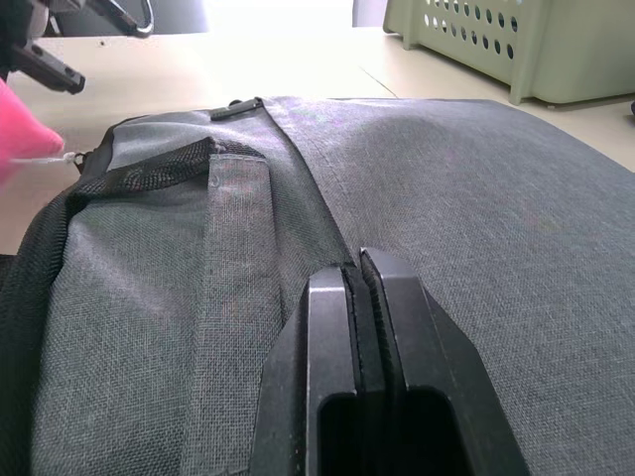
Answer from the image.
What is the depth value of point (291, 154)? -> roughly 14.9 centimetres
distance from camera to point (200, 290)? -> roughly 9.6 centimetres
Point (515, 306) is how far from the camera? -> roughly 9.7 centimetres
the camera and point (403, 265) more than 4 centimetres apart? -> yep
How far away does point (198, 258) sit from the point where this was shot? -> roughly 11.4 centimetres
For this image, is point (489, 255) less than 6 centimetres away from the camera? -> nope
